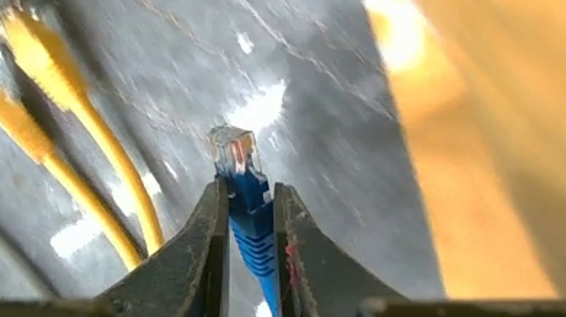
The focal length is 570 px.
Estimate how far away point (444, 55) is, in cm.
13.0
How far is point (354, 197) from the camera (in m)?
0.176
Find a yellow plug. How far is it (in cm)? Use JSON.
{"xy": [41, 53], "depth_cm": 17.2}
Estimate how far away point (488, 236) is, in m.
0.152
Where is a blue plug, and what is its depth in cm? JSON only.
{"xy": [232, 144], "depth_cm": 14.1}
